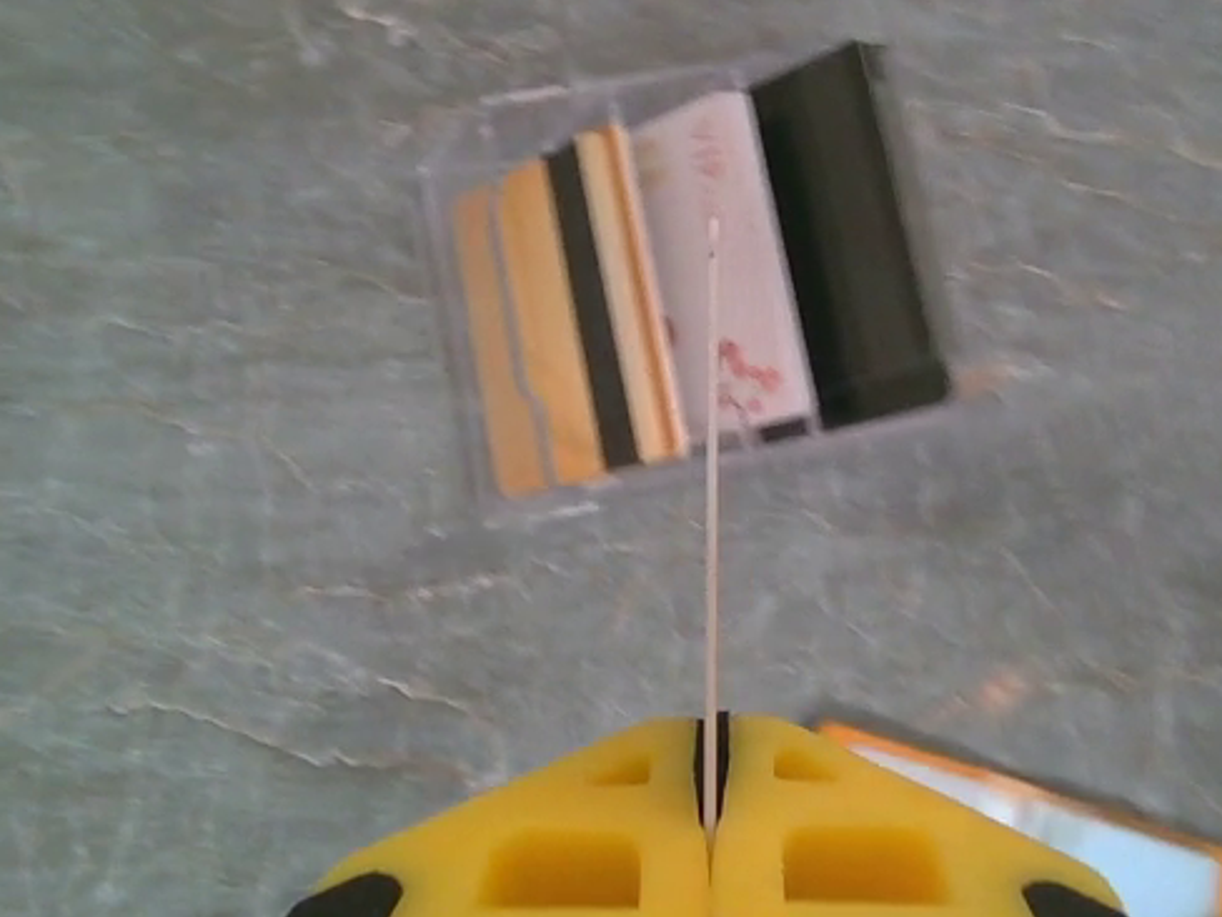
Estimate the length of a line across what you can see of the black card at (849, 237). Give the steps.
True span ≈ 9.5 cm
Edge pixels: (811, 62), (889, 414)
Span in pixels = √((889 − 811)² + (414 − 62)²) = 361 px
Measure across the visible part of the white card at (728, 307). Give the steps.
True span ≈ 8.6 cm
Edge pixels: (687, 104), (753, 428)
Span in pixels = √((753 − 687)² + (428 − 104)²) = 331 px
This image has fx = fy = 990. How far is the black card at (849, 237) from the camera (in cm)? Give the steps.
Distance from the camera = focal length × true span ÷ span in pixels = 990 × 9.5 ÷ 361 = 26.1 cm
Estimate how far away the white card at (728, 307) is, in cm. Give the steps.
Distance from the camera = focal length × true span ÷ span in pixels = 990 × 8.6 ÷ 331 = 25.7 cm
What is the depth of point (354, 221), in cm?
28.0
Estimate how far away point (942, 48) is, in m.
0.346
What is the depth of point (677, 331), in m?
0.258
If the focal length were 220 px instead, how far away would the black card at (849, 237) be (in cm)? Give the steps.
Distance from the camera = focal length × true span ÷ span in pixels = 220 × 9.5 ÷ 361 = 5.8 cm
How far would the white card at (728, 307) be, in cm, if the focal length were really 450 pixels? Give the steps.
Distance from the camera = focal length × true span ÷ span in pixels = 450 × 8.6 ÷ 331 = 11.7 cm
